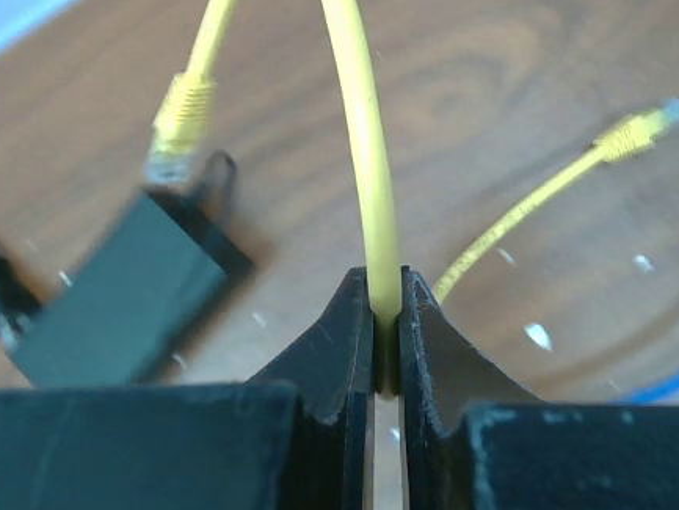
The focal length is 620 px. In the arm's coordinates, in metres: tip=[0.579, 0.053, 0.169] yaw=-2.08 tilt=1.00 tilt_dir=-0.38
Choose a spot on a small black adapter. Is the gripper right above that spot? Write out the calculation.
Small black adapter: at (167, 265)
Where the gripper would land: (450, 281)
Error right in the image ≈ -0.122 m
Error up in the image ≈ 0.007 m
Image right, in the arm's axes = (cos(yaw), sin(yaw)) = (cos(-2.08), sin(-2.08)) = (-0.487, -0.873)
Image up, in the arm's axes = (-sin(yaw), cos(yaw)) = (0.873, -0.487)
Move = error right × image right + error up × image up = -0.122 × (-0.487, -0.873) + 0.007 × (0.873, -0.487) = (0.066, 0.103) m
Goal = tip + move = (0.579, 0.053) + (0.066, 0.103) = (0.645, 0.156) m
Distance to move = √(0.066² + 0.103²) = 0.122 m
Lined up (within 0.02 m)? 0.122 ≥ 0.02, so no
